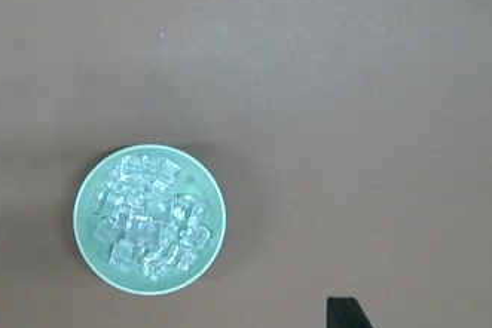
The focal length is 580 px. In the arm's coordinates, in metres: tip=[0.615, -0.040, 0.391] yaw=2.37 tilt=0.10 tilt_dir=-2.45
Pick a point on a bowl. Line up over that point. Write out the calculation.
Bowl: at (196, 180)
Where the gripper would land: (175, 160)
Gap right in the image ≈ 0.020 m
Gap up in the image ≈ -0.021 m
Image right, in the arm's axes = (cos(yaw), sin(yaw)) = (cos(2.37), sin(2.37)) = (-0.717, 0.697)
Image up, in the arm's axes = (-sin(yaw), cos(yaw)) = (-0.697, -0.717)
Move = gap right · image right + gap up · image up = 0.020 · (-0.717, 0.697) + (-0.021) · (-0.697, -0.717) = (0.000, 0.029) m
Target = tip + move = (0.615, -0.040) + (0.000, 0.029) = (0.615, -0.011) m
Length of the move = √(0.000² + 0.029²) = 0.029 m
Lined up to begin with (within 0.02 m)? 0.029 ≥ 0.02, so no
